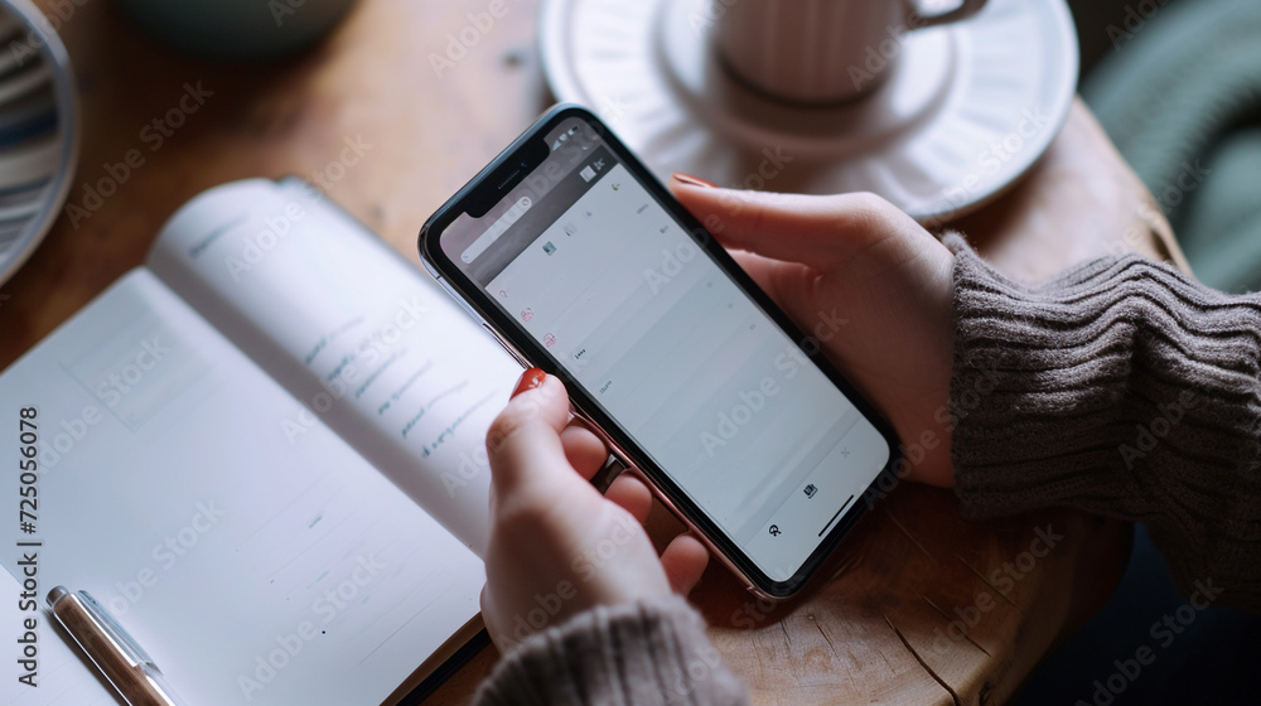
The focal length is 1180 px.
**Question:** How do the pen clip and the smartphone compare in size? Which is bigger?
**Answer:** the smartphone

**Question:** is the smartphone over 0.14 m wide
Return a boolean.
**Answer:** false

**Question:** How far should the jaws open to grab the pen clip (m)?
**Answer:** 0.004 m

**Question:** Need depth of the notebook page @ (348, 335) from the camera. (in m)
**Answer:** 0.368 m

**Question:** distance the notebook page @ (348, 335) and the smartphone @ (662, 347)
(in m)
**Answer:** 0.099 m

